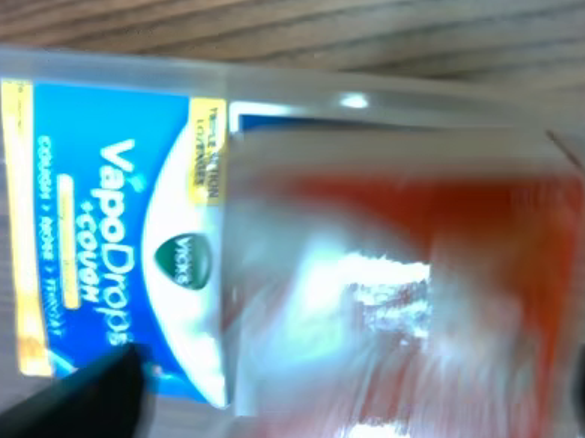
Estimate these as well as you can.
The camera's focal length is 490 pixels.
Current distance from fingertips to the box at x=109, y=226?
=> About 10.5 cm
